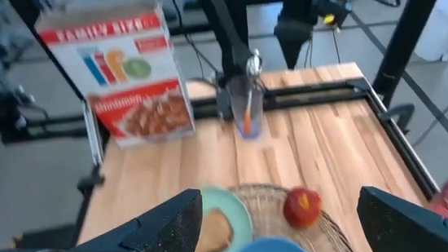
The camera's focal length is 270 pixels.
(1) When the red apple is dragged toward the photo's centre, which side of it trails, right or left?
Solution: Right
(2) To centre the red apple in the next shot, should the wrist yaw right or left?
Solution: Right
